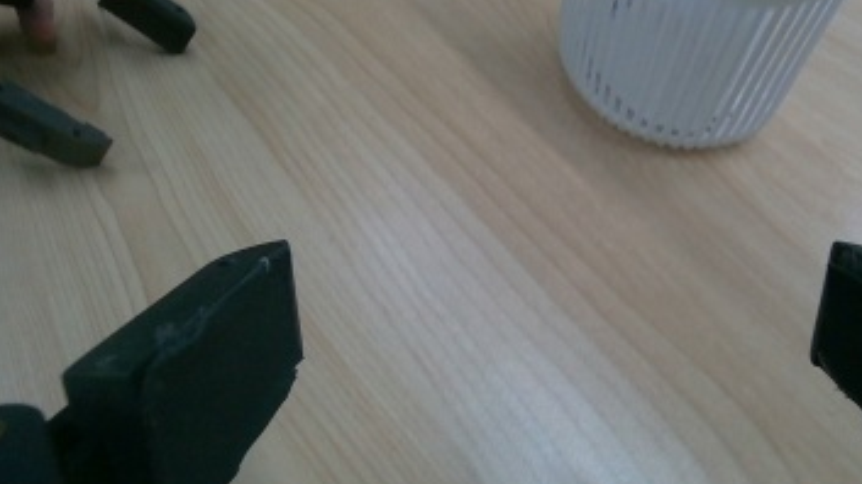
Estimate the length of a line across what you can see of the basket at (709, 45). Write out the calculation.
Actual span ~ 11.1 cm
Edge pixels: (560, 41), (816, 41)
Span in pixels = 816 - 560 = 256 px
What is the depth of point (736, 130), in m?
0.243
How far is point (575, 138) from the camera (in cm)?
25.6
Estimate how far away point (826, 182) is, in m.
0.248
